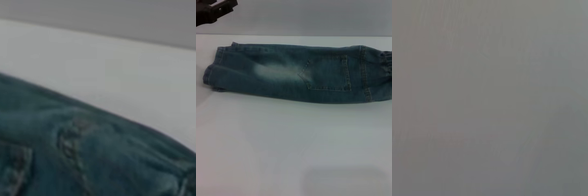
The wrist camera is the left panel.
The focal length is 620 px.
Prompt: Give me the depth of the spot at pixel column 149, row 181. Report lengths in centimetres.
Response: approximately 31.6 cm

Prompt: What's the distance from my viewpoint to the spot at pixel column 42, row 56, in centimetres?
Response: approximately 45.6 cm

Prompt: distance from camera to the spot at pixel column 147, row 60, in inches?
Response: approximately 16.8 in

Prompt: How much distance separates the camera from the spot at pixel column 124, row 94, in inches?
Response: approximately 16.3 in

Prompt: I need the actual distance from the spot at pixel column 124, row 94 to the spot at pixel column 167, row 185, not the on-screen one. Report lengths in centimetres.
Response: approximately 11.3 cm

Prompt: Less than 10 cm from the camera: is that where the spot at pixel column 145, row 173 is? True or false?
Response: false

